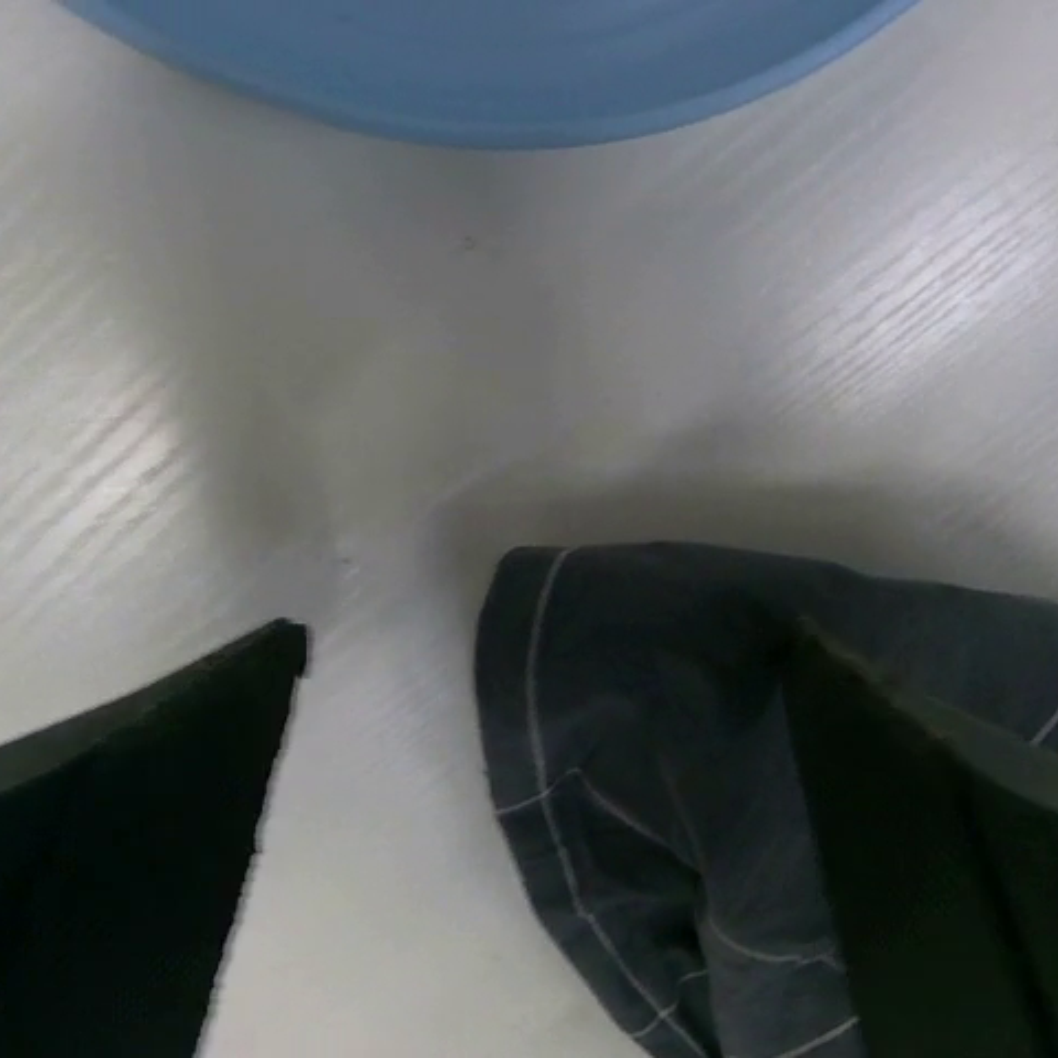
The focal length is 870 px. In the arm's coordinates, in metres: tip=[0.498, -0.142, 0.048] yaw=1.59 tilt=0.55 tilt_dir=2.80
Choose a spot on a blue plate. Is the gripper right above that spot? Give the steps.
Blue plate: pixel (430, 71)
Going straight down, the gripper lands at: (519, 589)
Offset right in the image ≈ -0.013 m
Offset up in the image ≈ 0.088 m
Image right, in the arm's axes = (cos(yaw), sin(yaw)) = (cos(1.59), sin(1.59)) = (-0.019, 1.000)
Image up, in the arm's axes = (-sin(yaw), cos(yaw)) = (-1.000, -0.019)
Move = offset right × image right + offset up × image up = -0.013 × (-0.019, 1.000) + 0.088 × (-1.000, -0.019) = (-0.088, -0.015) m
New position = tip + move = (0.498, -0.142) + (-0.088, -0.015) = (0.410, -0.157) m
Distance to move = √((-0.088)² + (-0.015)²) = 0.089 m
Lined up (within 0.02 m)? 0.089 ≥ 0.02, so no
